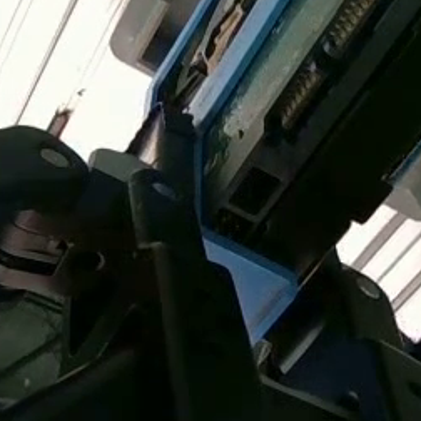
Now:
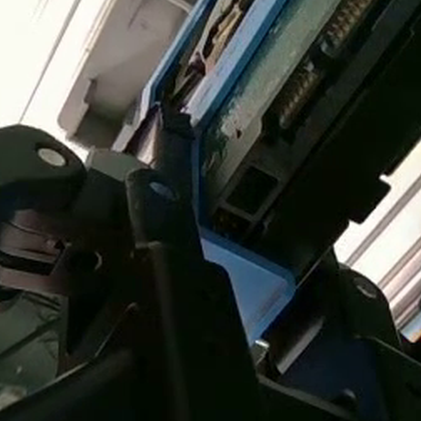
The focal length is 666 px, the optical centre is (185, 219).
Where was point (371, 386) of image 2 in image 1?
on the gripper
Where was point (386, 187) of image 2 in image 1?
moved
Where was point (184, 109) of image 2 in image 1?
moved
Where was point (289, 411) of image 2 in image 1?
on the gripper
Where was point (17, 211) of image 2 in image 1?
on the gripper
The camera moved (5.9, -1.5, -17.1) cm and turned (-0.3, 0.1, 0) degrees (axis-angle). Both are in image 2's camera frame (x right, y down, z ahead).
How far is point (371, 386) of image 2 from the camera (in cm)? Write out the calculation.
Same point in image 1: it moves with the camera, so can't triangulate
Estimated depth ≈ 9.6 cm
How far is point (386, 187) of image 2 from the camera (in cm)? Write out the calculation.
Same point in image 1: it moved, so can't triangulate
Estimated depth ≈ 12.1 cm
